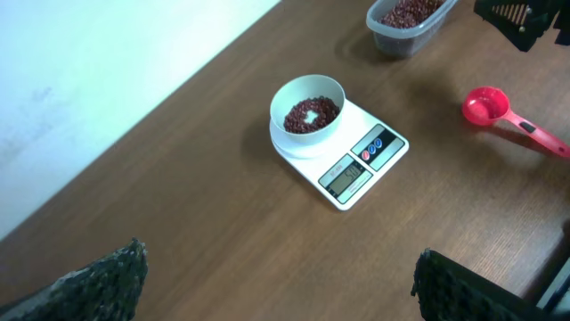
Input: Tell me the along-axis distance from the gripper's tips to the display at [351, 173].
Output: 323 millimeters.
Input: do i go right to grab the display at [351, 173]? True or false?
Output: True.
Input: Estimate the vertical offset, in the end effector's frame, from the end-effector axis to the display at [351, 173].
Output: Down by 142 millimeters.
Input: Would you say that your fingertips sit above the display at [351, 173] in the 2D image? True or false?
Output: False.
